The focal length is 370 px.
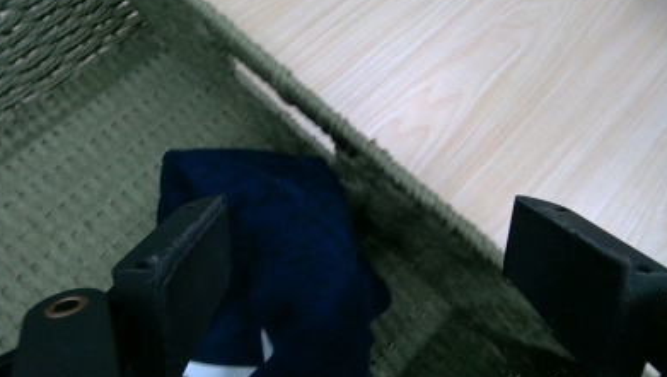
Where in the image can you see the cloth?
(282, 236)

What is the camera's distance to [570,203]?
0.853ft

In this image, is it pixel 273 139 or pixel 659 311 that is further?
pixel 273 139

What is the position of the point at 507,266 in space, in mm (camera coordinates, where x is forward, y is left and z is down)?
(95, -45, 20)

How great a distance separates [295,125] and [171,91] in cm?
14.3

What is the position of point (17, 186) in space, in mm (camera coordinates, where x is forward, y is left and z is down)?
(265, 226, -1)

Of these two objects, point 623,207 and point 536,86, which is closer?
point 623,207

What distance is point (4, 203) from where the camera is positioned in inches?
10.24

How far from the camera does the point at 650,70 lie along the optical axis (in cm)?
29.7

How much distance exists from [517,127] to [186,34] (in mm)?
241

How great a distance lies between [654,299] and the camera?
0.06 meters

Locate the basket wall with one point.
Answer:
(401, 200)

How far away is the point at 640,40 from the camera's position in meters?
0.31

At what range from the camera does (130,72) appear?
297 millimetres

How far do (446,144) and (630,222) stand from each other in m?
0.14

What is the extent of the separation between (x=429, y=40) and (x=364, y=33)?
5.4 cm

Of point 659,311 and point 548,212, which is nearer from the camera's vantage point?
point 659,311

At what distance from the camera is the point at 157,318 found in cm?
6.3

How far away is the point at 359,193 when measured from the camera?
196 mm
